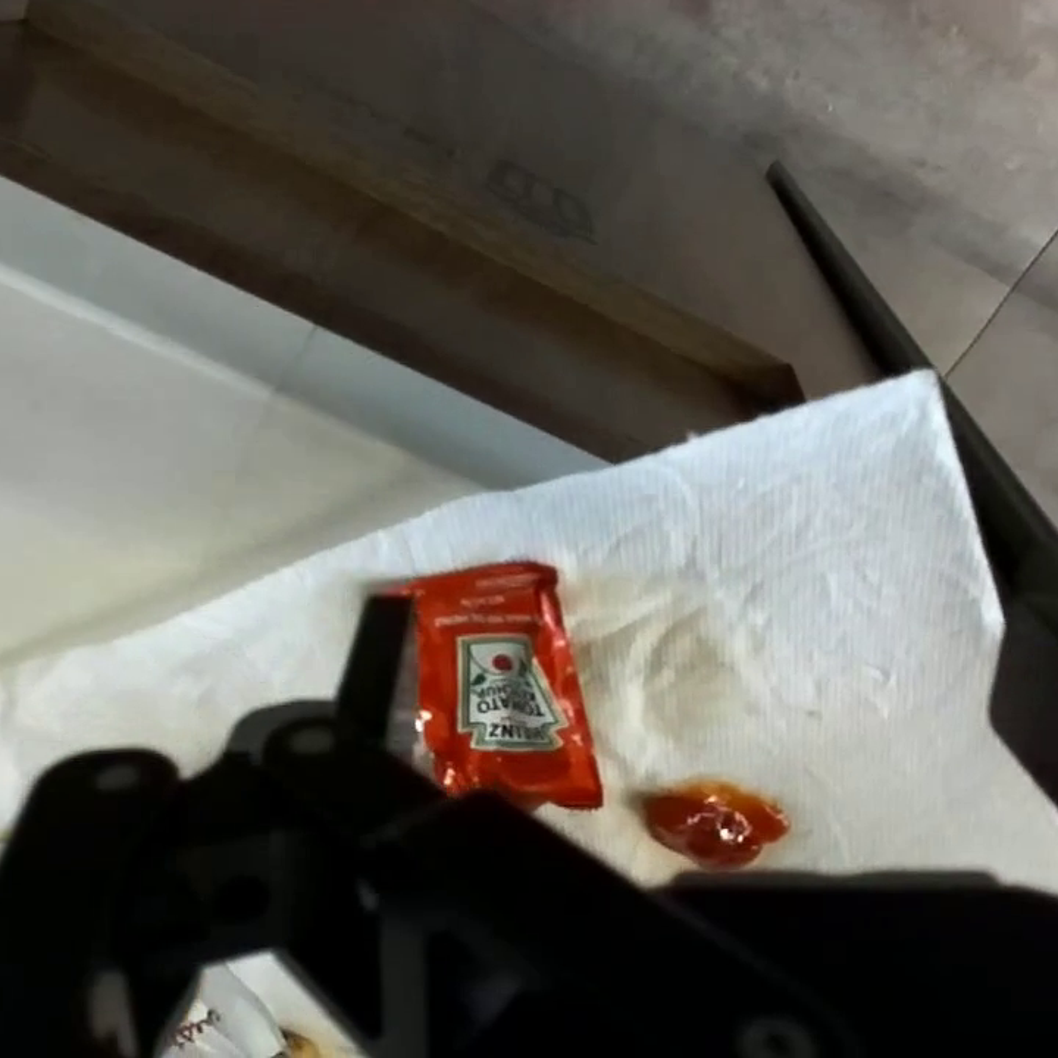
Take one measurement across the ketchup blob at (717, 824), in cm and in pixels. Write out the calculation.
Physical span ≈ 3.5 cm
Edges: (644, 824), (788, 824)
Apparent span = 788 - 644 = 144 px
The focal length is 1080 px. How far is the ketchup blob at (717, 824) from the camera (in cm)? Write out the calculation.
Distance = focal length × physical span / apparent span = 1080 × 3.5 / 144 = 26.2 cm
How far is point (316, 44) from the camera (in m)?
0.521
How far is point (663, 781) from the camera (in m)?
0.259
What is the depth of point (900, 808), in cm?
25.9
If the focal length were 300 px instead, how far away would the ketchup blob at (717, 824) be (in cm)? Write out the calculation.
Distance = focal length × physical span / apparent span = 300 × 3.5 / 144 = 7.3 cm
